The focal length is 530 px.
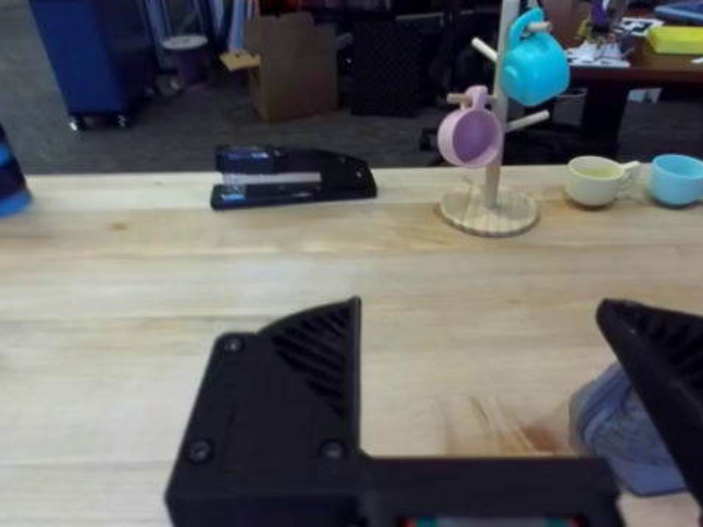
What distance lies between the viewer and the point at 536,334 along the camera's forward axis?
16.48 inches

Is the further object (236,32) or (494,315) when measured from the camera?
(236,32)

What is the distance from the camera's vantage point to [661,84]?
130.2 centimetres

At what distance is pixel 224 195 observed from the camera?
0.591 metres

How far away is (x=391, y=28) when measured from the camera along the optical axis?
2843 millimetres

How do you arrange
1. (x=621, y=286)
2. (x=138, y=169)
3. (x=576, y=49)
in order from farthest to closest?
(x=138, y=169) > (x=576, y=49) > (x=621, y=286)

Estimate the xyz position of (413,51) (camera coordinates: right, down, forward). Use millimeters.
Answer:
(338, -1146, 2897)

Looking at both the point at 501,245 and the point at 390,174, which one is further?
the point at 390,174

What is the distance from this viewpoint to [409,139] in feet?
9.445

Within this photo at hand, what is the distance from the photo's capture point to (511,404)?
1.193ft

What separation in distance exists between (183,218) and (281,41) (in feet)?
8.645

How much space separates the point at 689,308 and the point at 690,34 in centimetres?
127.9

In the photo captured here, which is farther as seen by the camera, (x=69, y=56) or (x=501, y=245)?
(x=69, y=56)

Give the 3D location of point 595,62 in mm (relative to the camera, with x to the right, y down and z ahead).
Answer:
(607, -500, 1321)

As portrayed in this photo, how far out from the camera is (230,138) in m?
2.982

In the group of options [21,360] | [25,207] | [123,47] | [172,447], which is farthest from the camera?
[123,47]

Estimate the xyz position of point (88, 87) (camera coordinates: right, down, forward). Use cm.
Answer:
(-145.9, -98.0, 299.8)

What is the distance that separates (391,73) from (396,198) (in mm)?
2601

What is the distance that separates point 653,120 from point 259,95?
218.4 centimetres

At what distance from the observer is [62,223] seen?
57.8 centimetres

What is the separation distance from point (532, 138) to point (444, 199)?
128.2 cm

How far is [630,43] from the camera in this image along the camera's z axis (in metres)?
1.409

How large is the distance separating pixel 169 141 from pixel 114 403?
2831 millimetres
